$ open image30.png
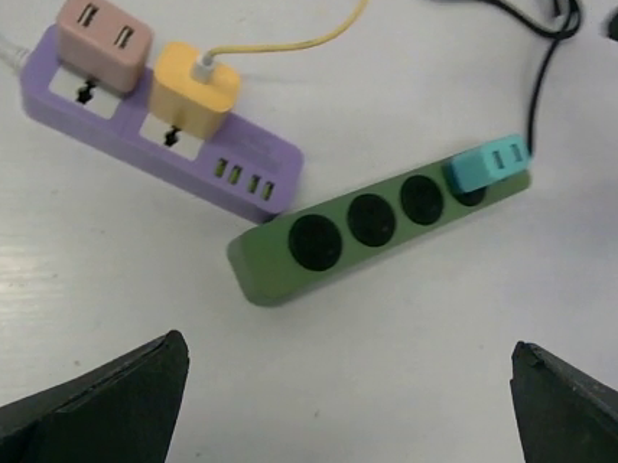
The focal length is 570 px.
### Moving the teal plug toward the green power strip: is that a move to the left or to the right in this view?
left

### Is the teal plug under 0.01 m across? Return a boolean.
false

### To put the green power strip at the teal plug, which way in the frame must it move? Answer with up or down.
up

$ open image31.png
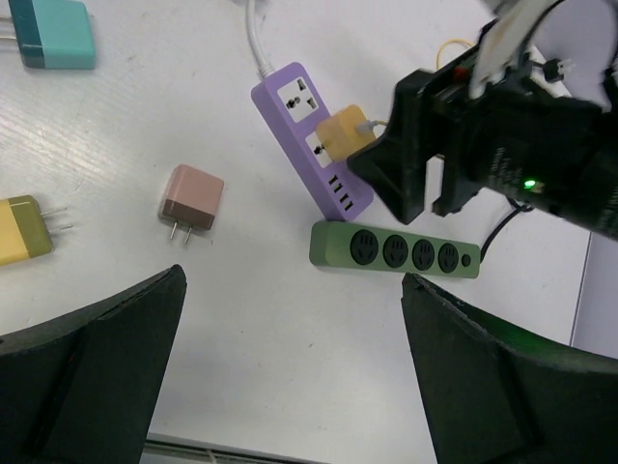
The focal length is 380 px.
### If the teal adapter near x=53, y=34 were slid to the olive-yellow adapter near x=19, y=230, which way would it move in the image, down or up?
down

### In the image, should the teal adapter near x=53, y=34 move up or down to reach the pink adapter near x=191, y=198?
down

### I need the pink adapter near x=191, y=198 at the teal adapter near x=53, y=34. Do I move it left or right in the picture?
left

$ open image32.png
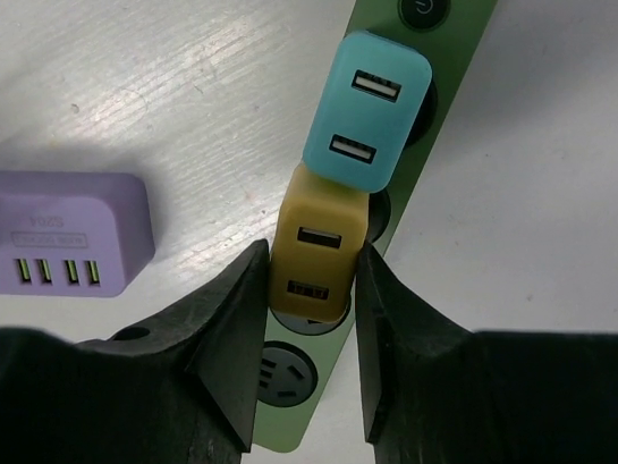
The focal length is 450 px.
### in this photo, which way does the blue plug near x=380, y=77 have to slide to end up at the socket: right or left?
left

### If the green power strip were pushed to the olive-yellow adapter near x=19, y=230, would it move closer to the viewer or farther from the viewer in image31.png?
closer

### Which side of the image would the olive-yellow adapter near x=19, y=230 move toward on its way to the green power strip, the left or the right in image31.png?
right

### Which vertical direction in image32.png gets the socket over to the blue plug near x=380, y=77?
up

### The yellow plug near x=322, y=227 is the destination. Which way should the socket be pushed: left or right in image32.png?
right

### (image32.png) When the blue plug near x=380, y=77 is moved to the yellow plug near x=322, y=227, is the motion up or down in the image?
down

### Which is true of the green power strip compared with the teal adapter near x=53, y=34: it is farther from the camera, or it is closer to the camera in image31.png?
farther

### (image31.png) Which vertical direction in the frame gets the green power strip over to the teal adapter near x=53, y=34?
up

